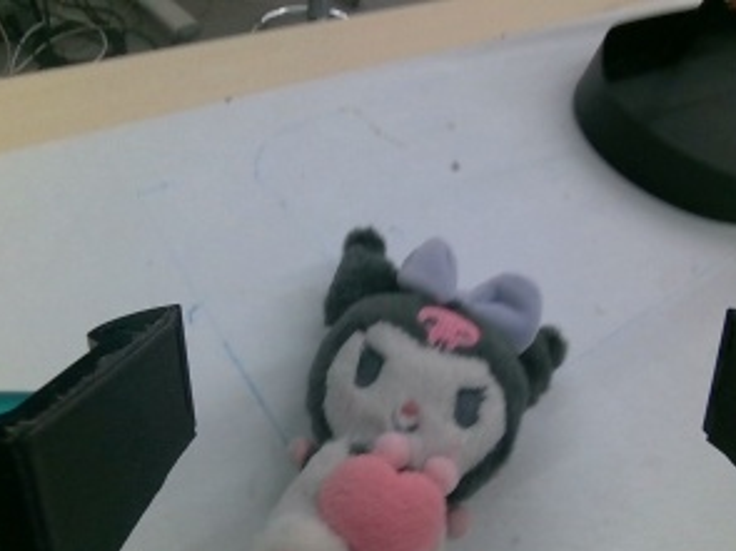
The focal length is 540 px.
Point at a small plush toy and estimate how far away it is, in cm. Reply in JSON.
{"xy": [440, 355], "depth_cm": 14.7}
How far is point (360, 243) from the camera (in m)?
0.196
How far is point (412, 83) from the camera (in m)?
0.315
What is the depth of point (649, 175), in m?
0.283
